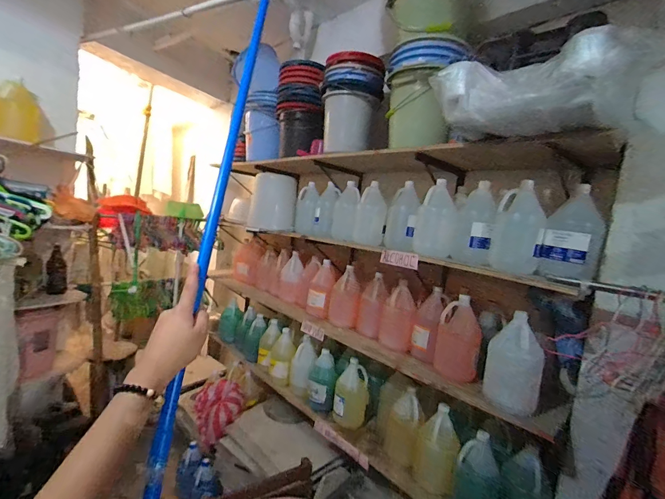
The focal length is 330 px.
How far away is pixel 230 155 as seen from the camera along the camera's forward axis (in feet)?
2.045

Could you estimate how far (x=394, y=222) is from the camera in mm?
1533

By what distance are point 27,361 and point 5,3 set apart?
5.738 ft

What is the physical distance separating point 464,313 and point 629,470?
59.6cm

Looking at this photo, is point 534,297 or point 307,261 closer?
point 534,297

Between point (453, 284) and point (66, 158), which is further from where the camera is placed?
point (66, 158)

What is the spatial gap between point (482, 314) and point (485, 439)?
46.6 cm

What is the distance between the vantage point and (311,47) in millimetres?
2136

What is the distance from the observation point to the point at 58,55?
5.783 ft

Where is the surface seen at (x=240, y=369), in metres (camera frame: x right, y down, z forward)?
(-0.641, 0.835, 2.303)

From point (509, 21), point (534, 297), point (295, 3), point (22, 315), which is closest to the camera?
point (534, 297)

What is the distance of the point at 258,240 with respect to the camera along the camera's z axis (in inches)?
97.85

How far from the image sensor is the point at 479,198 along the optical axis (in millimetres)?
1255

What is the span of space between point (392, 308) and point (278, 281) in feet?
3.087

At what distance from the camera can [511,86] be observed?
866 mm

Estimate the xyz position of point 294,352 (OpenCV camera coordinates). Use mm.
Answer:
(-218, 591, 1899)

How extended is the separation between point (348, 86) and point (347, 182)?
471 millimetres

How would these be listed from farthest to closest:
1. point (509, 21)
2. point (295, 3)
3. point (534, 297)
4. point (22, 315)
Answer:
point (295, 3), point (22, 315), point (509, 21), point (534, 297)

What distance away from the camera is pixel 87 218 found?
182.5cm

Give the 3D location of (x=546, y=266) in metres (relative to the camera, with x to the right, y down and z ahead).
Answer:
(0.671, 0.053, 1.043)

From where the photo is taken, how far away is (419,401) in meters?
1.348

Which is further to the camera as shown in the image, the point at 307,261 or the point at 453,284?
the point at 307,261

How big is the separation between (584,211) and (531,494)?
3.049 feet
